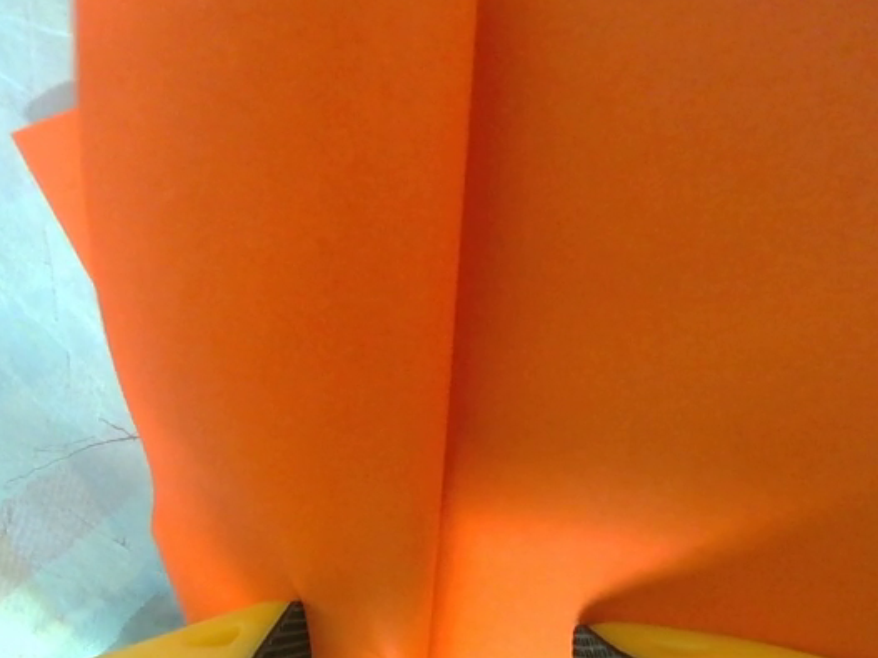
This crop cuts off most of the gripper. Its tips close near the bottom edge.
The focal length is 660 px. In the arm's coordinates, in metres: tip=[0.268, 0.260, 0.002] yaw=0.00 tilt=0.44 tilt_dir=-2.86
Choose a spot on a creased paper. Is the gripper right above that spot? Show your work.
Creased paper: at (503, 285)
Spot straight below the gripper: (455, 634)
Gap right in the image ~ 0.007 m
Gap up in the image ~ 0.056 m
Image right, in the arm's axes = (cos(yaw), sin(yaw)) = (cos(0.00), sin(0.00)) = (1.000, 0.000)
Image up, in the arm's axes = (-sin(yaw), cos(yaw)) = (0.000, 1.000)
Move = gap right * image right + gap up * image up = 0.007 * (1.000, 0.000) + 0.056 * (0.000, 1.000) = (0.007, 0.056) m
Goal = tip + move = (0.268, 0.260) + (0.007, 0.056) = (0.275, 0.316) m
Distance to move = sqrt(0.007**2 + 0.056**2) = 0.056 m
Lined up (within 0.02 m)? 0.056 >= 0.02, so no
